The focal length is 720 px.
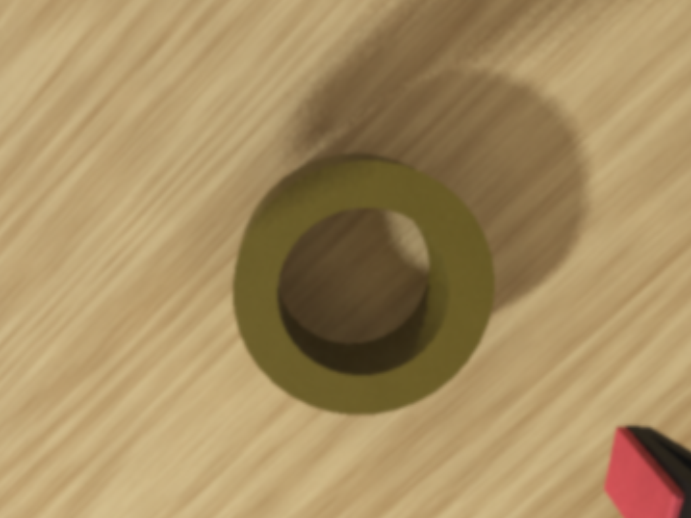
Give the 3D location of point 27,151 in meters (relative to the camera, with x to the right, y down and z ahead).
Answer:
(-0.063, -0.021, 0.140)

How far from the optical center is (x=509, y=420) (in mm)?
163

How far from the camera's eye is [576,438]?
0.542 feet

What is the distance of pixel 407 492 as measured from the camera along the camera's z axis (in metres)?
0.164

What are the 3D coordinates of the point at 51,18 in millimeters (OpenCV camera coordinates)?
(-56, -45, 136)

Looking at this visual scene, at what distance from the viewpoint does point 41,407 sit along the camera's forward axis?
15.1cm

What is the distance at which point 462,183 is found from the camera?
15.0 cm

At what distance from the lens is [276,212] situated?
0.422 ft

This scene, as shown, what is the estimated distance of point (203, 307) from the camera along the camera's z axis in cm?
15.0

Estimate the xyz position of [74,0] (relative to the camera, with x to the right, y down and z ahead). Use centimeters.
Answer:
(-5.1, -4.8, 13.6)

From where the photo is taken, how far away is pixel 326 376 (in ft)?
0.446

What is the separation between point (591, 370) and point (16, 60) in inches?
5.31

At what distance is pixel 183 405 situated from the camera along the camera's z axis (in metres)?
0.154
